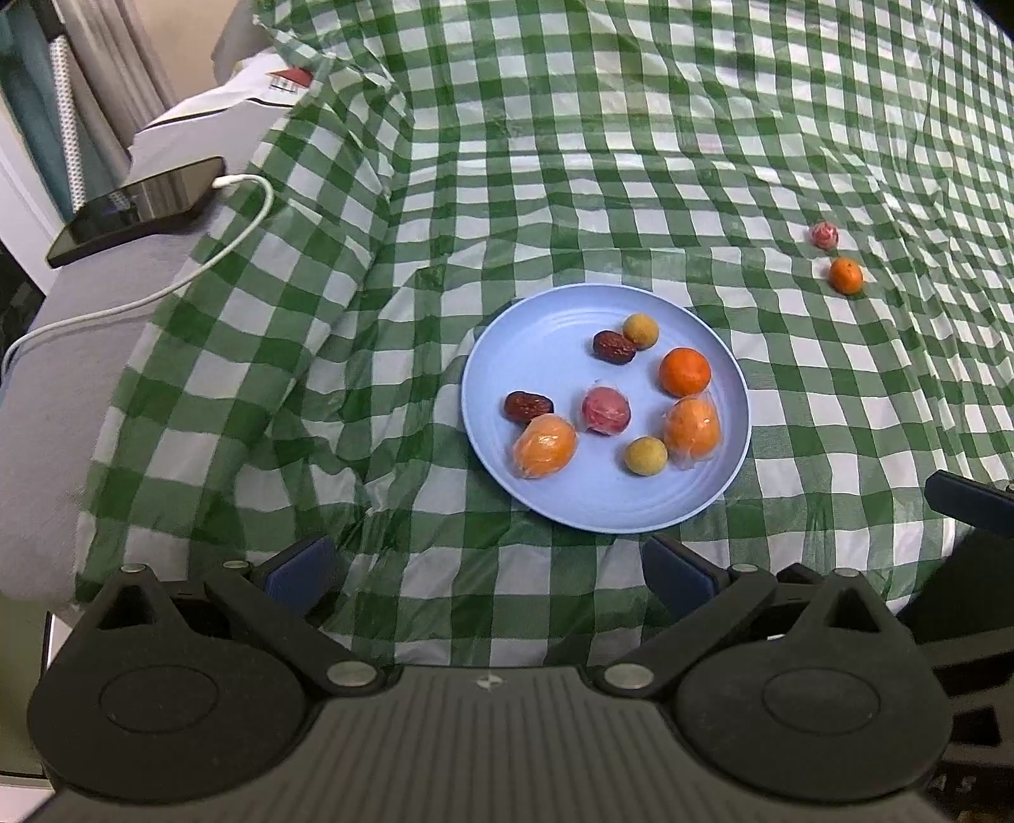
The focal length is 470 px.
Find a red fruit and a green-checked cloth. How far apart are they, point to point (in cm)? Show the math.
Red fruit: at (603, 409), depth ≈ 30.0 cm
Green-checked cloth: at (476, 156), depth ≈ 50.5 cm
Difference across the image ≈ 32.6 cm
Depth difference = 50.5 - 30.0 = 20.5 cm
Total distance = sqrt(difference across the image^2 + depth difference^2) = sqrt(32.6^2 + 20.5^2) = 38.5 cm
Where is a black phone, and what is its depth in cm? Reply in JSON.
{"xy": [166, 201], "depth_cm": 24.6}
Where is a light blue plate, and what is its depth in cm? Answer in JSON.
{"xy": [537, 347], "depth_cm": 34.9}
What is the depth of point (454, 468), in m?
0.296
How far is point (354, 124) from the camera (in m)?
0.418
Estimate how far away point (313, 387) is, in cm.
32.7
